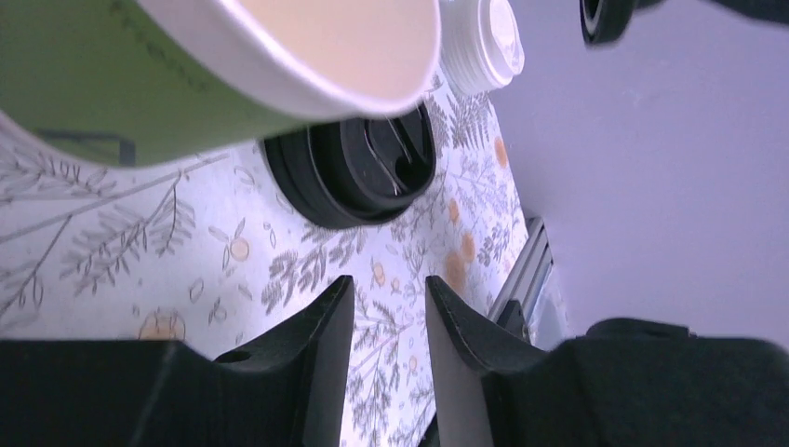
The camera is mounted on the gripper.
Let me know the depth of the cup seen at (146, 81). [mm] Tell me briefly.
Answer:
73 mm or so.
how far left or right do the fingers have to go to be in line with the cup seen at (146, 81)
[mm] Tell me briefly.
Answer:
Just about 44 mm left.
